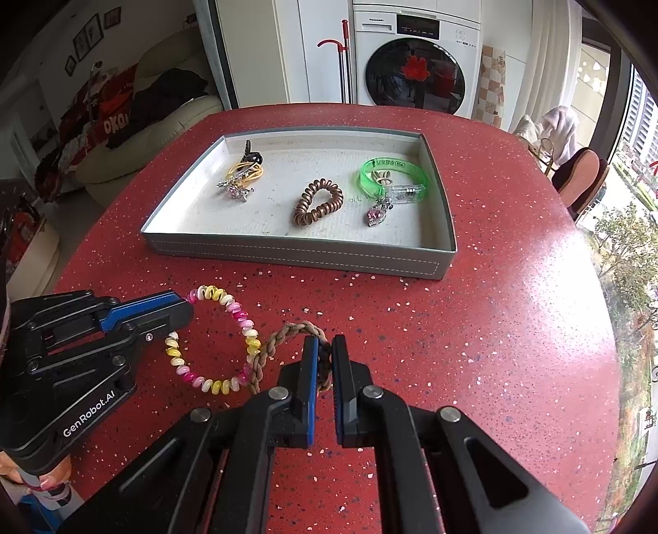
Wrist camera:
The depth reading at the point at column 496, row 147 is 32.7 centimeters.
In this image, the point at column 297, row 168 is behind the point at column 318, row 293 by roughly 9.5 centimeters.
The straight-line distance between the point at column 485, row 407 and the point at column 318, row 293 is 15.3 centimeters.
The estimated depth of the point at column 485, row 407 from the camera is 13.2 centimeters.
